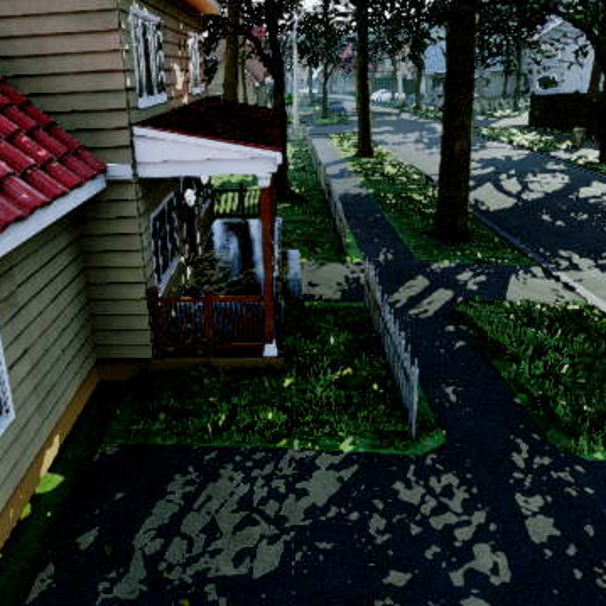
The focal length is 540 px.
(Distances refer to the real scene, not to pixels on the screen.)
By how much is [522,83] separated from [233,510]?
219 ft

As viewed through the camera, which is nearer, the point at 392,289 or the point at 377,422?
the point at 377,422

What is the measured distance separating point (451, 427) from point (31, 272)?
5.67m

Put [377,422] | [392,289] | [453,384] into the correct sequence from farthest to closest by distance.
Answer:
[392,289], [453,384], [377,422]

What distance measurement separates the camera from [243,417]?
295 inches

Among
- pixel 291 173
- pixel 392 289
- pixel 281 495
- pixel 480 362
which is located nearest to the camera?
pixel 281 495

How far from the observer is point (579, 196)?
783 inches

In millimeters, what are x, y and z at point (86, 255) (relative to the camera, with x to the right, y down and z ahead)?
(-3167, -701, 7520)

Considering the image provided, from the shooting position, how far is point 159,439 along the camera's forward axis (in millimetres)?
7045

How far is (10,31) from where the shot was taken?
6199mm

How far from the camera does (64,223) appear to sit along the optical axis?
6809mm

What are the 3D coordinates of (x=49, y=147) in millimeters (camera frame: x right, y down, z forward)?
(-3075, -1884, 6018)

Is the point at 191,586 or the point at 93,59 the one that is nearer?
the point at 191,586

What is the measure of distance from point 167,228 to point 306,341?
3.12 m

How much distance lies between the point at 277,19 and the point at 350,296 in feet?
34.2

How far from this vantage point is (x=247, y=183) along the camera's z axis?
22.3 metres

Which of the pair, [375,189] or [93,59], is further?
[375,189]

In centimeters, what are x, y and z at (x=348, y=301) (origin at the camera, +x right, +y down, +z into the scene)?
(86, -11, 1131)

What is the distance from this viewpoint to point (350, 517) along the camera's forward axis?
6.16m

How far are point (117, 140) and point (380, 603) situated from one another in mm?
5945

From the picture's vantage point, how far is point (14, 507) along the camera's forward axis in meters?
5.78

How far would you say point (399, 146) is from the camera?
32753mm

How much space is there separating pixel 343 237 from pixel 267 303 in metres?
6.62
